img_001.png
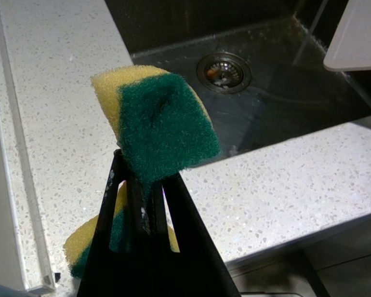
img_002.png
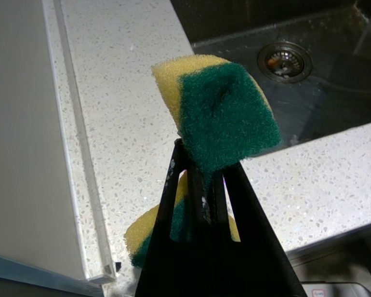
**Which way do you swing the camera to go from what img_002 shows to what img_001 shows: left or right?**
right

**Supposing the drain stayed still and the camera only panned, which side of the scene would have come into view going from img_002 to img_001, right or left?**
right

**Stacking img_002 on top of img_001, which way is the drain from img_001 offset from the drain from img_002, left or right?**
left

